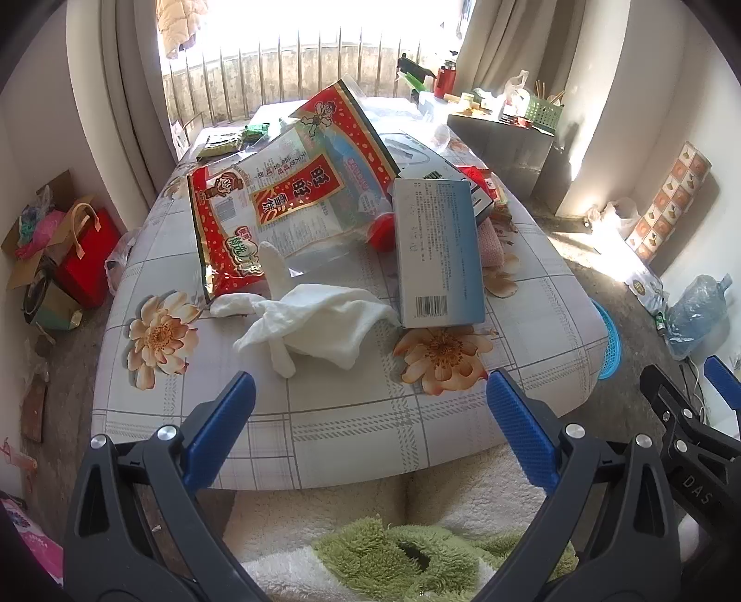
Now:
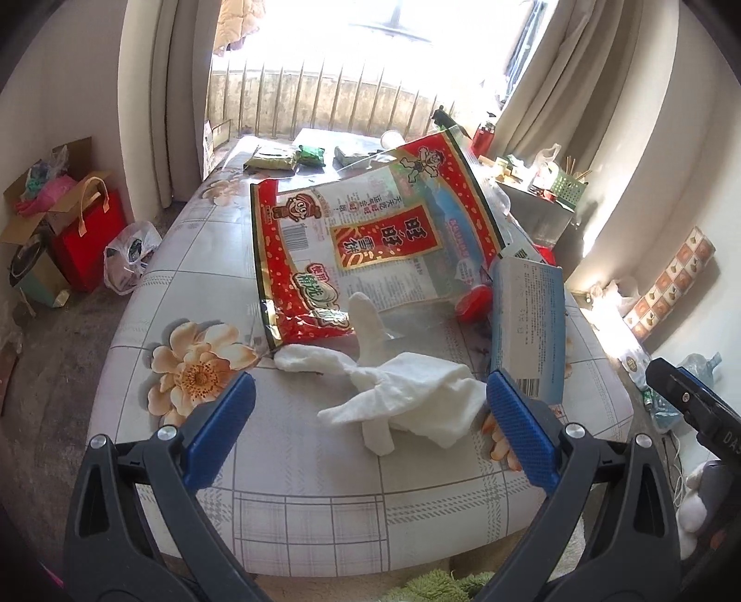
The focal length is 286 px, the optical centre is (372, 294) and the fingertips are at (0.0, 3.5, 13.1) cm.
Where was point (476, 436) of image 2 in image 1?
[386, 358]
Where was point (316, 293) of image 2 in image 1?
[241, 251]
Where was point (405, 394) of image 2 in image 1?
[286, 318]
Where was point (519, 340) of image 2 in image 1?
[413, 257]
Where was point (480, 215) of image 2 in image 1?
[371, 148]
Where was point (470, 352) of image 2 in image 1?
[387, 279]
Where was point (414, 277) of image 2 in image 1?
[320, 219]
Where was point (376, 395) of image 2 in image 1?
[263, 321]
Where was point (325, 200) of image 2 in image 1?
[245, 172]
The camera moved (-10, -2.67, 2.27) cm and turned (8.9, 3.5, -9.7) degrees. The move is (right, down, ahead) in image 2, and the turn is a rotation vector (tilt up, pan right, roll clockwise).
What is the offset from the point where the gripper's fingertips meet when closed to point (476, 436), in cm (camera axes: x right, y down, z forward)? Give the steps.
In image 1: (386, 358)
Lens distortion: too large to triangulate
Depth: about 20.1 cm
Right of the camera: about 8.5 cm
Down from the camera: about 11.6 cm
Offset = (right, down, depth) - fingertips = (8.5, 11.6, 20.1) - (0.0, 3.5, 13.1) = (8.5, 8.1, 7.0) cm
Between the fingers? no
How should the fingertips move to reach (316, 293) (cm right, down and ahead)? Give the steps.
In image 1: (241, 251)
Lens distortion: too large to triangulate
Depth: about 25.3 cm
Right of the camera: about -5.1 cm
Down from the camera: about 0.0 cm
Offset = (right, down, depth) - fingertips = (-5.1, 0.0, 25.3) - (0.0, 3.5, 13.1) = (-5.1, -3.5, 12.2) cm
Between the fingers? no
